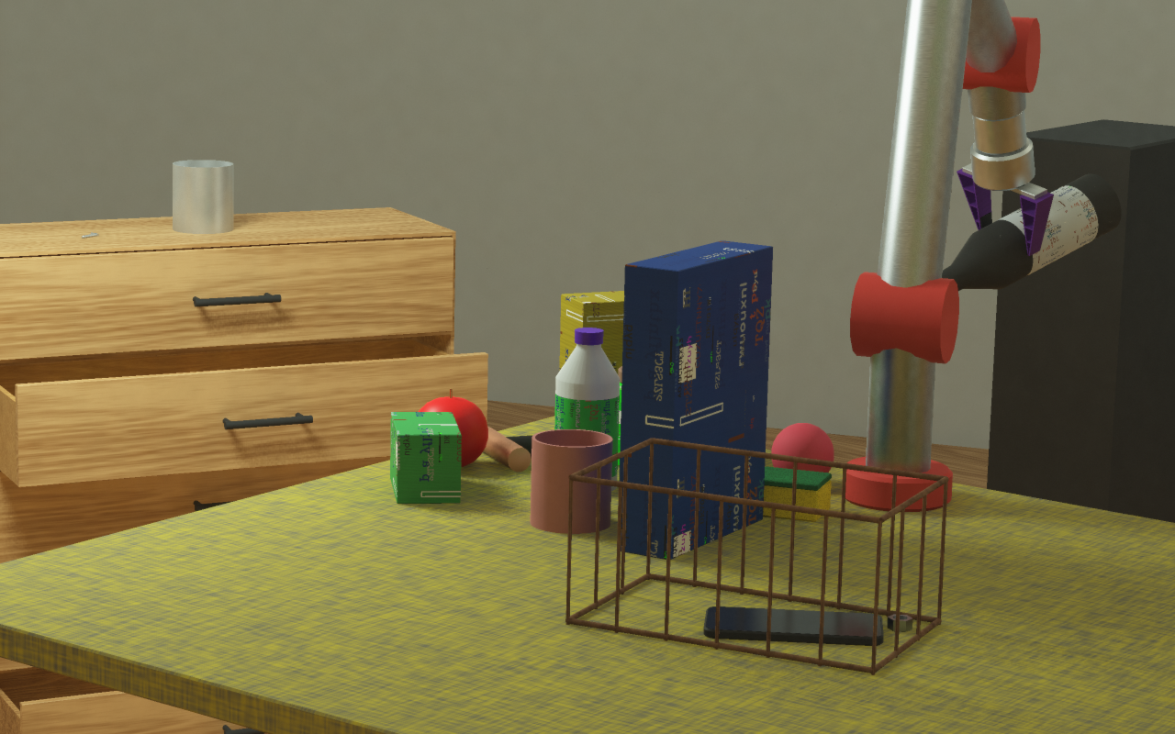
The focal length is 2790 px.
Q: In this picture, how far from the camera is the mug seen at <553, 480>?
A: 2.73 meters.
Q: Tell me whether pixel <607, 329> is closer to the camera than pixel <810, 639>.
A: No.
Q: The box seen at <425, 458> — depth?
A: 2.83 meters.
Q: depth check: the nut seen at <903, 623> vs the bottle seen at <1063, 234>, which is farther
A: The bottle.
